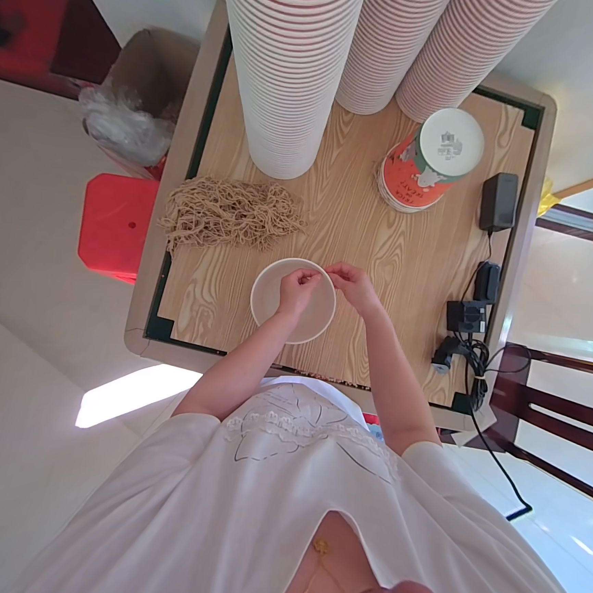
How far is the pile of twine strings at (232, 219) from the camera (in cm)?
59.8
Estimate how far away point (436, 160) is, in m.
0.515
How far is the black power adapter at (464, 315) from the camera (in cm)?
65.4
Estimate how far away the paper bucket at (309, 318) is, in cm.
57.4
